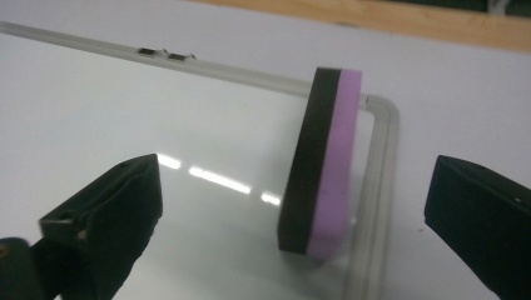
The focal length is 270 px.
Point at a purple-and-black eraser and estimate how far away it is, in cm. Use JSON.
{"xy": [314, 211], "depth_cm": 12.7}
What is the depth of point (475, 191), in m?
0.07
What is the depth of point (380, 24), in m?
0.32
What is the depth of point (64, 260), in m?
0.06
